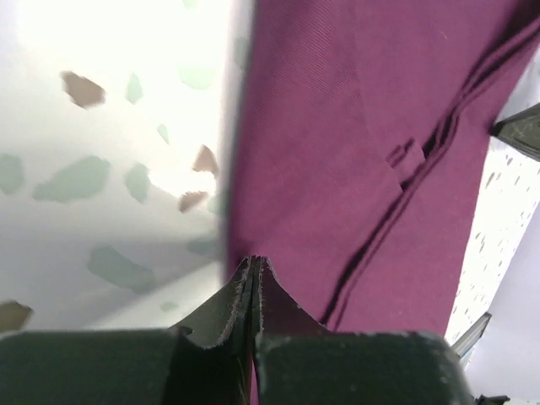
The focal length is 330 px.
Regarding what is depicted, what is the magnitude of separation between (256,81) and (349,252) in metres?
0.13

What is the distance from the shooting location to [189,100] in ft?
0.38

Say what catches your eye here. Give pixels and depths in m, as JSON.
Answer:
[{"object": "purple cloth", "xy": [354, 152], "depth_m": 0.178}]

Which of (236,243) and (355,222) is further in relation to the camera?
(355,222)

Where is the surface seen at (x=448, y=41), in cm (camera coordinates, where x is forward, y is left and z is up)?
(20.7, -11.0, 10.4)

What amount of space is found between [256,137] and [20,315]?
103 mm

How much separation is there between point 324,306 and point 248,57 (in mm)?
155

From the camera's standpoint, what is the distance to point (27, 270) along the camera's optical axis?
4.04 inches

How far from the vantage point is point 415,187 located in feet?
0.78

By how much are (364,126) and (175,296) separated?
12.7 cm

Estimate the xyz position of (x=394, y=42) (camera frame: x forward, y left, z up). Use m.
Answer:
(0.172, -0.063, 0.086)

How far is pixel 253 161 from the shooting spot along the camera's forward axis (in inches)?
5.49

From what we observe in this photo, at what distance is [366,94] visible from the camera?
0.563 ft

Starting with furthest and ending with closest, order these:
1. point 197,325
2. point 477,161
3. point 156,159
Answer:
point 477,161
point 156,159
point 197,325

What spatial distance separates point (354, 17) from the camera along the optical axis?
146mm

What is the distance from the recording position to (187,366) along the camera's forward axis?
0.135 ft

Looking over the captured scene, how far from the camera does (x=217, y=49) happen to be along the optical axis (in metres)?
0.12
